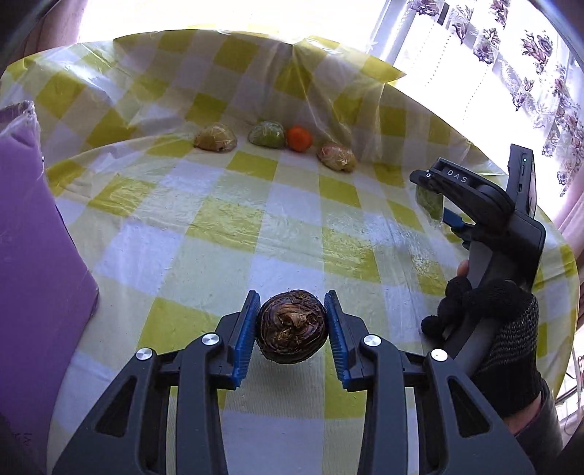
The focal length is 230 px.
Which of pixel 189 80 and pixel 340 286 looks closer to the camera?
pixel 340 286

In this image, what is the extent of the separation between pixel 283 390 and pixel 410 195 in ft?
1.21

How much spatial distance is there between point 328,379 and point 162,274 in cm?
12.8

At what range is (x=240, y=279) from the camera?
6.01 inches

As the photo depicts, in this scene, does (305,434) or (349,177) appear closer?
(305,434)

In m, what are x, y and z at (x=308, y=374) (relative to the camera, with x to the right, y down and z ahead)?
(0.009, 0.080, 0.120)

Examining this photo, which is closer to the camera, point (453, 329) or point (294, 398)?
point (294, 398)

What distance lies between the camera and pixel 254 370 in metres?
0.11

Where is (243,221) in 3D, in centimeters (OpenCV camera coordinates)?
(-4.4, -1.8, 19.2)

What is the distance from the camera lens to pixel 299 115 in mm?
328

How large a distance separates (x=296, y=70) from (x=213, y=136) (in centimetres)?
17.3

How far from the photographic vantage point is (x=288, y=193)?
0.797 feet

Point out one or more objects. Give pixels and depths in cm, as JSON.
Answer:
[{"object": "dark brown wrinkled fruit", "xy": [291, 326], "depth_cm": 9.6}, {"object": "orange", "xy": [298, 138], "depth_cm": 31.5}, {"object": "checked tablecloth", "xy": [226, 219], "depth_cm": 18.8}]

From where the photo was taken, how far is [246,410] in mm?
95

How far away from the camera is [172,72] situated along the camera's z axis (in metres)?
0.25

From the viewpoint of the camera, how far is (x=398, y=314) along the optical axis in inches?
6.81

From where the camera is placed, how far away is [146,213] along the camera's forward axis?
0.16 metres

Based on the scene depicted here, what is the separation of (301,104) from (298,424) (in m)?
0.39
